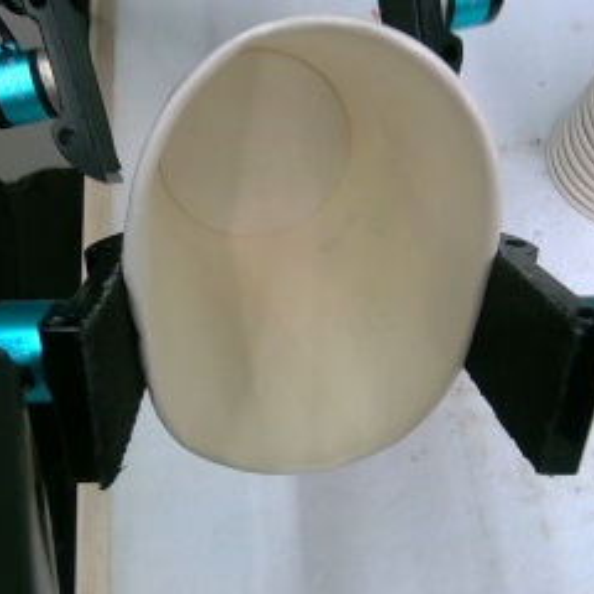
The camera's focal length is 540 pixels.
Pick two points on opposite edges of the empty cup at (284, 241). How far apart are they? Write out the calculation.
Actual size ~ 6.6 cm
Endpoints: (130, 216), (486, 275)
Size in the image = sqrt((486 - 130)**2 + (275 - 216)**2) = 361 px
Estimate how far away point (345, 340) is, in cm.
13.1
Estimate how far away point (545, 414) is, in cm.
8.5
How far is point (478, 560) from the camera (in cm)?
19.8
